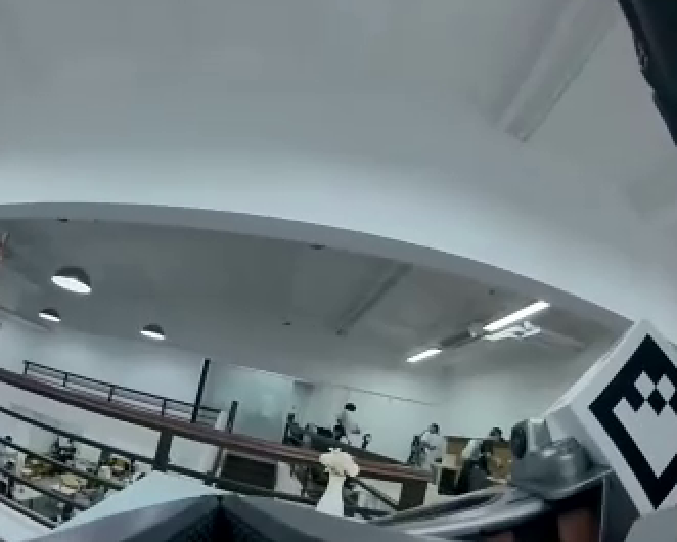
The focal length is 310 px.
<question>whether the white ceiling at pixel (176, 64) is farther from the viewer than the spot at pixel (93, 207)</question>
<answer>yes</answer>
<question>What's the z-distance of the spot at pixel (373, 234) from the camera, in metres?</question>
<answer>about 1.788m</answer>
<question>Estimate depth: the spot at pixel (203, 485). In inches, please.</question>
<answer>about 38.5in</answer>
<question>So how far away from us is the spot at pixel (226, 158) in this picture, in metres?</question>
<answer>about 1.818m</answer>
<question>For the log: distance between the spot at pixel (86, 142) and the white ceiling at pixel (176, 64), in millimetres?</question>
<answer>about 992mm</answer>
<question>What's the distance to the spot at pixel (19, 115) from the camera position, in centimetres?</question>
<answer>about 176.3cm</answer>
